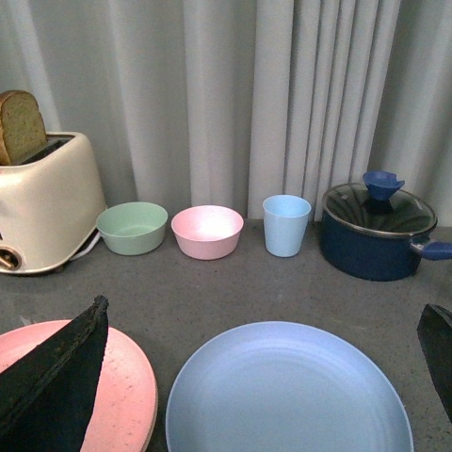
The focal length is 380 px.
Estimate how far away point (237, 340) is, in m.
0.42
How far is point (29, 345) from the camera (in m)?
0.41
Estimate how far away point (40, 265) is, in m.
0.52
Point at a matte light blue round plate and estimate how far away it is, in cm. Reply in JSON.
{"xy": [277, 386], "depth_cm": 38.6}
